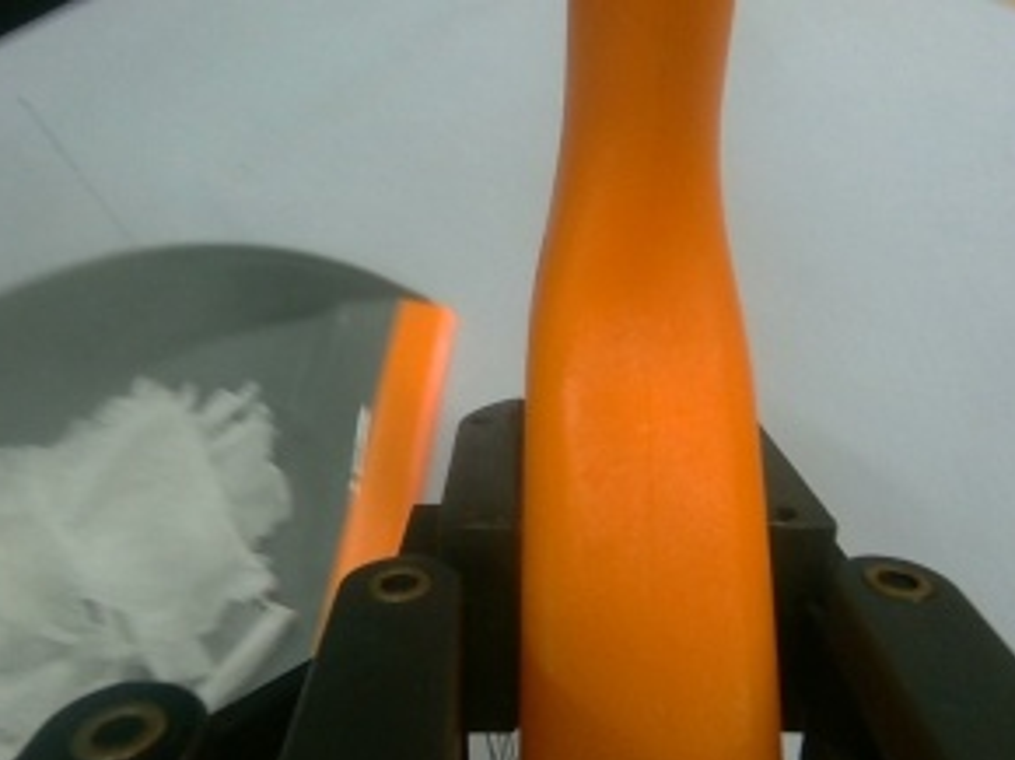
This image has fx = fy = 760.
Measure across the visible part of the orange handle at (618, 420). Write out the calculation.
Real span ≈ 2.3 cm
Edge pixels: (530, 420), (754, 420)
Span in pixels = 754 - 530 = 224 px
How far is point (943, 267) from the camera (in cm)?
22.6
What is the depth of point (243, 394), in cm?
23.1
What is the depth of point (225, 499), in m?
0.213
